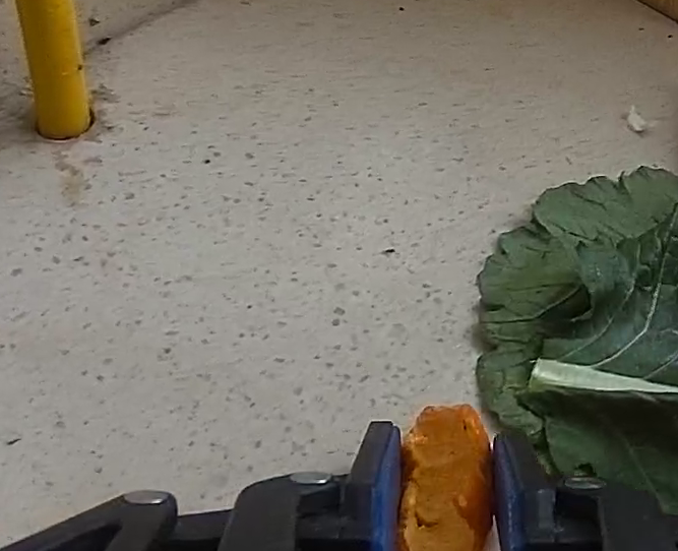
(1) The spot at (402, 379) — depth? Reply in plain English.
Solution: Its depth is about 18.5cm.
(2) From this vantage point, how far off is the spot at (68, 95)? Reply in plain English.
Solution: The depth is 22.1cm.
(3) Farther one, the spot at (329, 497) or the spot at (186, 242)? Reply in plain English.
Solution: The spot at (186, 242), it's more distant.
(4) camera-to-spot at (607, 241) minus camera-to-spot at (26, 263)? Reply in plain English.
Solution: 3.1cm.
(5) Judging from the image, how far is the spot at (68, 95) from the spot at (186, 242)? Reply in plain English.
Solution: approx 6.4cm
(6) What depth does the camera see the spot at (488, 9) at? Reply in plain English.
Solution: Roughly 32.7cm from the viewpoint.
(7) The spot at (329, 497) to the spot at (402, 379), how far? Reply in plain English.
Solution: Looks like 8.4cm.
